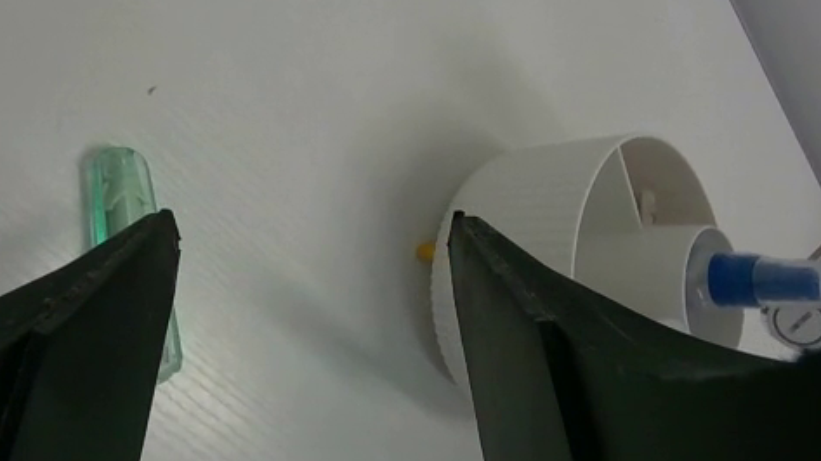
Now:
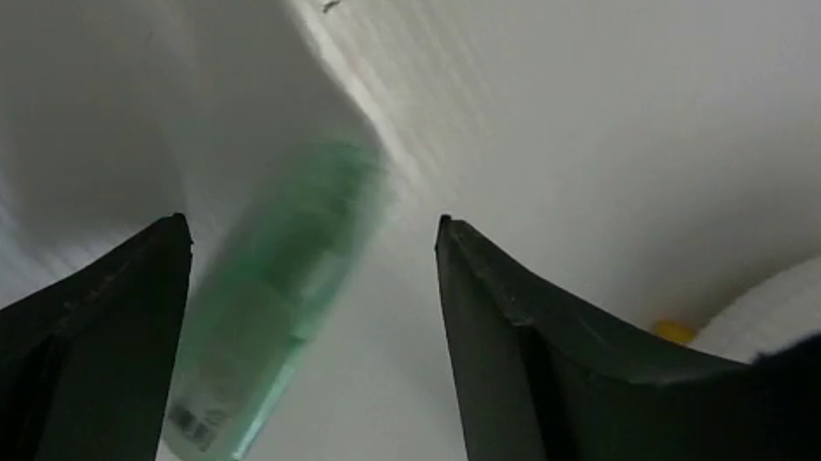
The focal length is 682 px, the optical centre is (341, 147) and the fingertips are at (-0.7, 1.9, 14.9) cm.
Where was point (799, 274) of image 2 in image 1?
[495, 162]
